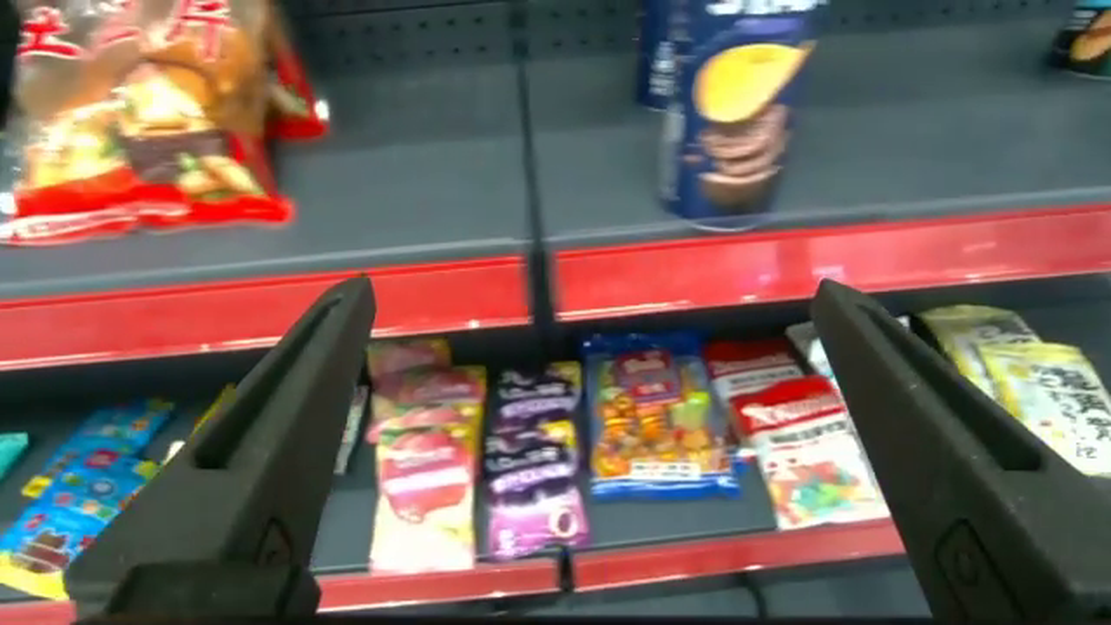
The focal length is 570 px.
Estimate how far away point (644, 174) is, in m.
0.376
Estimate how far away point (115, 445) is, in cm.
73.9
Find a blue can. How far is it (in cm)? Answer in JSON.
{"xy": [742, 40], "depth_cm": 25.5}
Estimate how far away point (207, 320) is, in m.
0.334
